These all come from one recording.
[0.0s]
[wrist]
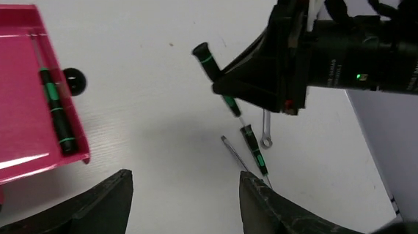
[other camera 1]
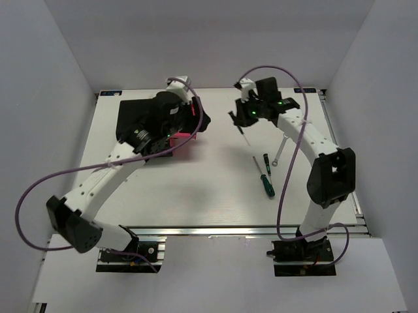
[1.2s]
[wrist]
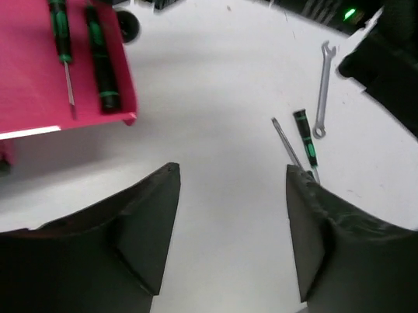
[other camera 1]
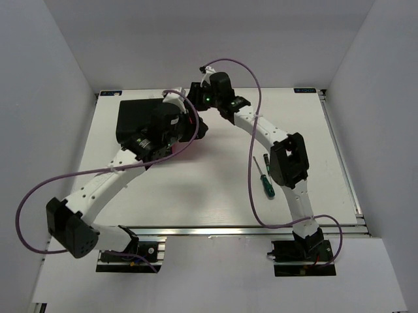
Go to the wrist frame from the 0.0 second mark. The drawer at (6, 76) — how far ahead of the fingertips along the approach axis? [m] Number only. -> 0.152
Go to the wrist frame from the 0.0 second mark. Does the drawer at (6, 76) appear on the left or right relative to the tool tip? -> left
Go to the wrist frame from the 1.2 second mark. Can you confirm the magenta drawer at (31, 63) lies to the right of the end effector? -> no
